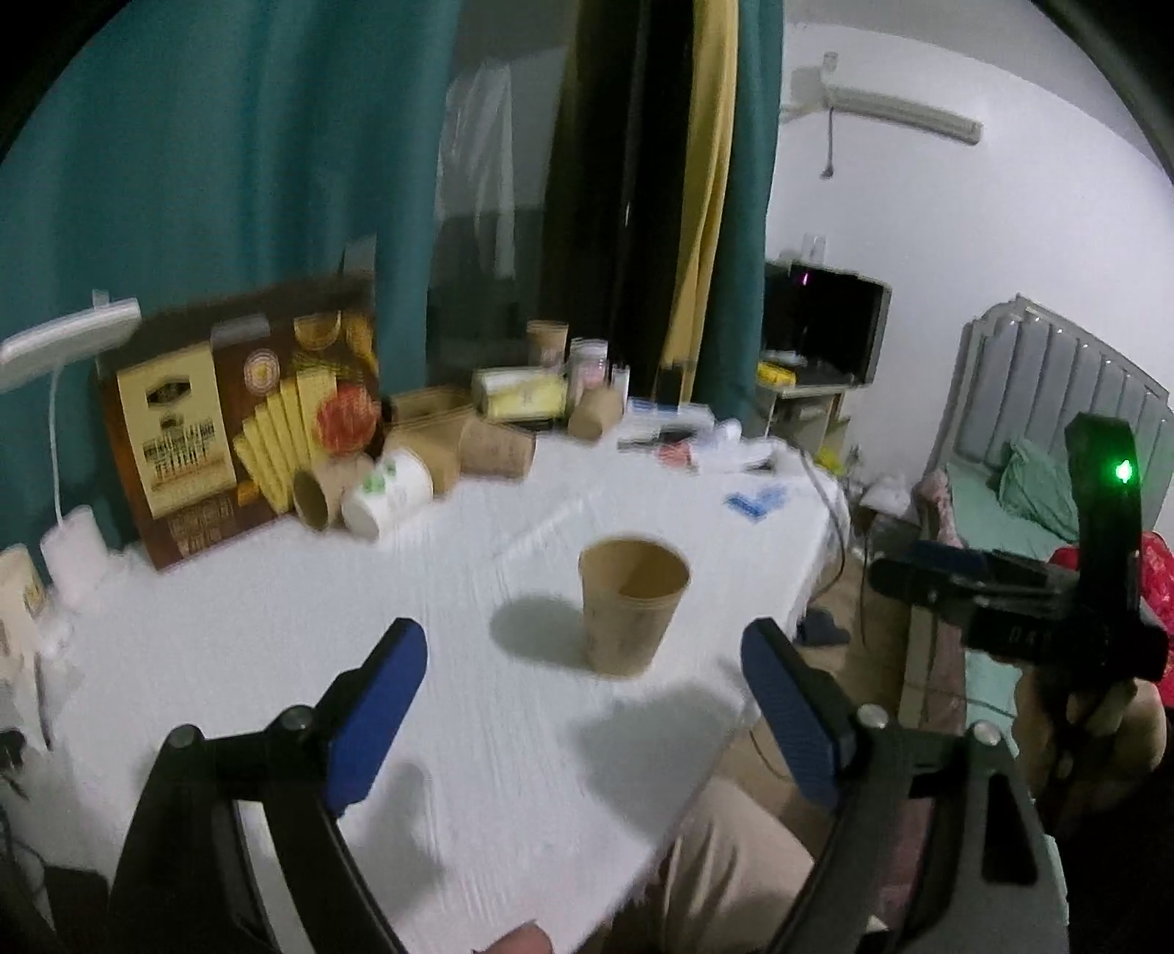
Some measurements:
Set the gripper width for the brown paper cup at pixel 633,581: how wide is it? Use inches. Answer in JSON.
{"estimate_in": 2.3}
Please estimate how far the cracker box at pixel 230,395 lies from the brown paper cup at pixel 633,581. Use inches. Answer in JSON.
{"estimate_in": 16.8}
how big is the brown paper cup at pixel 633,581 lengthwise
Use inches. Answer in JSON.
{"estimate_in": 3.9}
